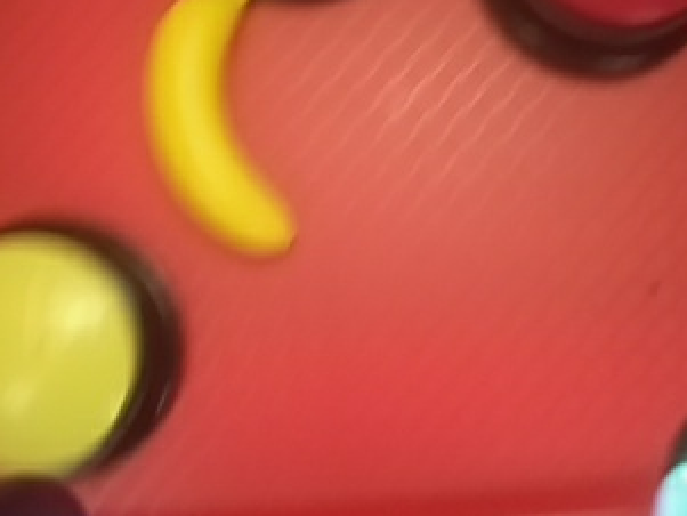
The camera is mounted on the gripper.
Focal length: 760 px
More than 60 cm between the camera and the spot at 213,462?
Nope.
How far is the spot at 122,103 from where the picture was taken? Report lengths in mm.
The depth is 261 mm.
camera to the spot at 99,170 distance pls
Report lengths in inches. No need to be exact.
Roughly 10 in.
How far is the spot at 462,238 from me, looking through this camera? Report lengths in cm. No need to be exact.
Maybe 26 cm.
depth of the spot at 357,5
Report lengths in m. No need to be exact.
Maybe 0.26 m.
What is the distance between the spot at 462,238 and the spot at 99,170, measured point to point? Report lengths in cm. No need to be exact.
Approximately 13 cm.
